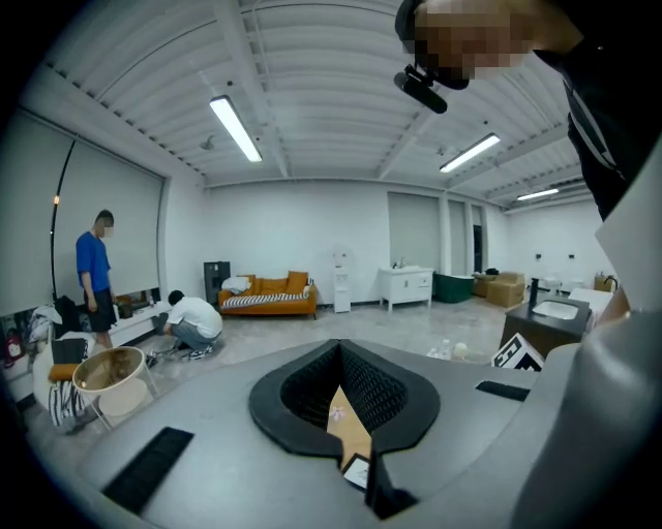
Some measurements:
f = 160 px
checking depth order, pixel 445,235 or pixel 324,151 nearer the camera?
Answer:
Pixel 324,151
Where in the image can you see an orange sofa?
Answer:
264,292
